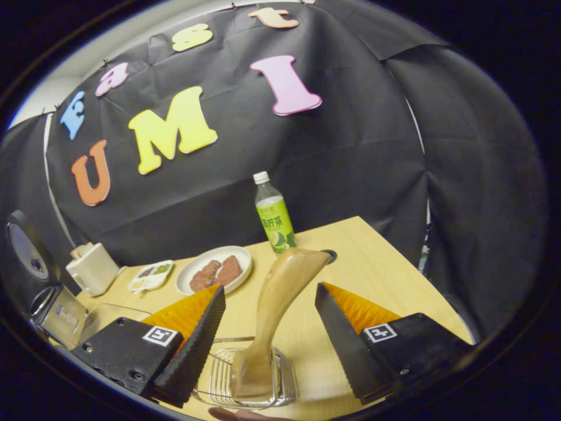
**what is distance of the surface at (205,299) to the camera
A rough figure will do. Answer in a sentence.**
I'd estimate 113mm.

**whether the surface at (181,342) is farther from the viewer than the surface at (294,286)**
Nope.

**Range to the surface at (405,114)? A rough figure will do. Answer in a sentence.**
The depth is 530mm.

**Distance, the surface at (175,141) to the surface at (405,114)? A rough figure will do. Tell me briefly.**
About 910mm apart.

